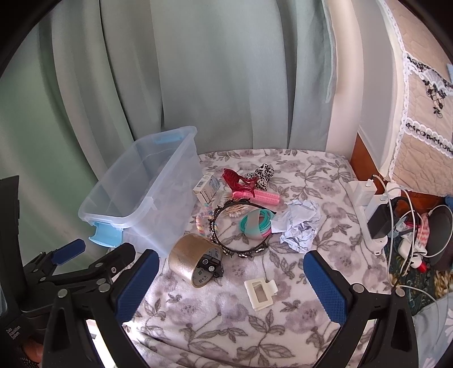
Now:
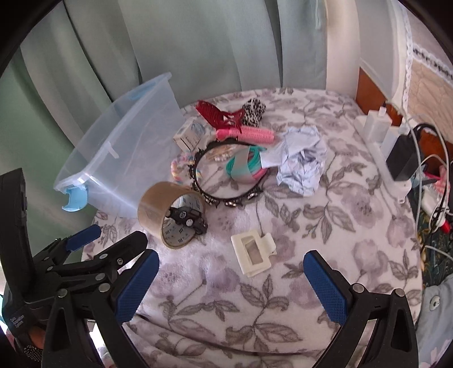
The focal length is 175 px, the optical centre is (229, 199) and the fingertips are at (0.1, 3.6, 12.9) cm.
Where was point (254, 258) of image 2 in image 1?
[260, 297]
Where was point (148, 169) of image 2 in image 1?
[168, 212]
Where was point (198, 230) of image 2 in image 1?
[217, 274]
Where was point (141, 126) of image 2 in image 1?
[169, 177]
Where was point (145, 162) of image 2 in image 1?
[166, 207]
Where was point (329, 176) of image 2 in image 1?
[320, 236]
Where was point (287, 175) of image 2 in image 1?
[288, 237]
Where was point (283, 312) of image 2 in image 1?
[280, 335]
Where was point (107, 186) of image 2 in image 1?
[143, 232]
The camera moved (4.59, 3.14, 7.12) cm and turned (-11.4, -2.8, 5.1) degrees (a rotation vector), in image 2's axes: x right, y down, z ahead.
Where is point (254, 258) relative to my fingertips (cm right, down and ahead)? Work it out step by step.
Same point in image 1: (260, 297)
Lens distortion: too large to triangulate
Depth ≈ 21.5 cm
Right of the camera ≈ 3.3 cm
Down from the camera ≈ 7.6 cm
From the fingertips = (right, down, depth) − fingertips = (3.3, 7.6, 21.5) − (0.1, 3.6, 12.9) = (3.2, 4.0, 8.6) cm
Between the fingers? no
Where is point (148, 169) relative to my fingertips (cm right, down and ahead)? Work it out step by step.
Same point in image 1: (168, 212)
Lens distortion: too large to triangulate
Depth ≈ 28.1 cm
Right of the camera ≈ -14.3 cm
Down from the camera ≈ -5.3 cm
From the fingertips = (right, down, depth) − fingertips = (-14.3, -5.3, 28.1) − (0.1, 3.6, 12.9) = (-14.4, -8.9, 15.2) cm
Between the fingers? no
